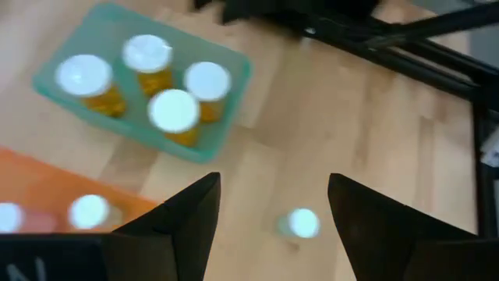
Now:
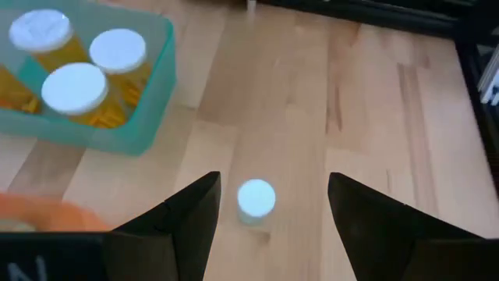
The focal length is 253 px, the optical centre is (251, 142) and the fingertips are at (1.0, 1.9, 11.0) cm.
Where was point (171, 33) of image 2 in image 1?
[248, 72]
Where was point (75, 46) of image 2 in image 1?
[169, 71]
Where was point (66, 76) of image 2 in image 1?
[171, 102]
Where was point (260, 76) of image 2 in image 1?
[306, 109]
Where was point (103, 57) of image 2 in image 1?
[196, 87]
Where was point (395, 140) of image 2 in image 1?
[406, 183]
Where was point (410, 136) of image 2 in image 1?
[419, 182]
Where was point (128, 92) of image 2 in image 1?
[204, 112]
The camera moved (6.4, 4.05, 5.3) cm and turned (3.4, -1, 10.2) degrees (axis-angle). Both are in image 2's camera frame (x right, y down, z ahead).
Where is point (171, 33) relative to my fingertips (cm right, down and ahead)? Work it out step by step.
Same point in image 1: (248, 72)
Lens distortion: small
Corrected for the turn = (248, 72) rotated by (-3.4, 1, -10.2) degrees = (242, 89)
Disparity in x = 242 - 171 = 71 px
Pixels from centre = 242 - 251 = -9 px
Depth = (focal length * move right - pixels from centre * move ahead) / disparity = (253 * 6.4 - (-9) * 5.3) / 71 = (1619.2 - (-47.7)) / 71 = 1666.9 / 71 = 23.5 cm
Right of the camera = (x - centre x) * depth / focal length = (171 - 251) * 23.5 / 253 = -7.4 cm
Down from the camera = (y - centre y) * depth / focal length = (33 - 142) * 23.5 / 253 = -10.1 cm
From the fingertips = (right, down, depth) - fingertips = (-7.4, -10.1, 23.5) - (1.0, 1.9, 11.0) = (-8.4, -12.0, 12.5) cm
If I closed now, would that point be between the fingertips? no
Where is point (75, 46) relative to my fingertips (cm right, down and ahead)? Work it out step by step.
Same point in image 1: (169, 71)
Lens distortion: small
Corrected for the turn = (169, 71) rotated by (-3.4, 1, -10.2) degrees = (165, 102)
Disparity in x = 165 - 75 = 90 px
Pixels from centre = 165 - 251 = -86 px
Depth = (focal length * move right - pixels from centre * move ahead) / disparity = (253 * 6.4 - (-86) * 5.3) / 90 = (1619.2 - (-455.8)) / 90 = 2075 / 90 = 23.1 cm
Right of the camera: about -16.3 cm
Down from the camera: about -8.9 cm
From the fingertips = (right, down, depth) - fingertips = (-16.3, -8.9, 23.1) - (1.0, 1.9, 11.0) = (-17.3, -10.8, 12.1) cm
If I closed now, would that point be between the fingertips? no
